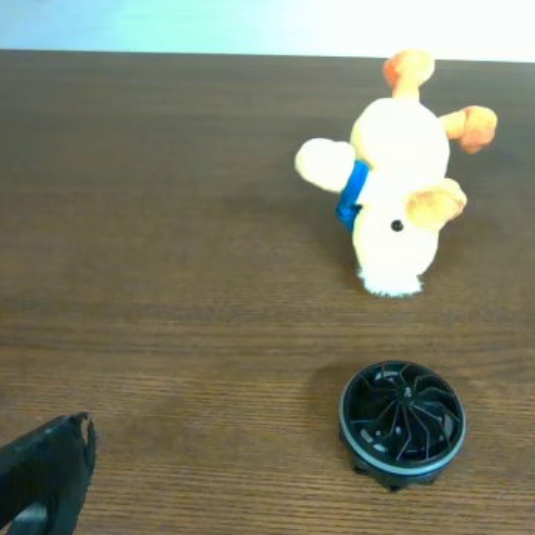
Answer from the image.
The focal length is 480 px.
[request] Nudging the plush duck sideways with fingers on its right side in the camera's view: away from the gripper or toward the gripper?
[reply] toward the gripper
[request] Would a small rightward shift of the gripper, as seen by the wrist camera, take it away from or toward the plush duck?
[reply] toward
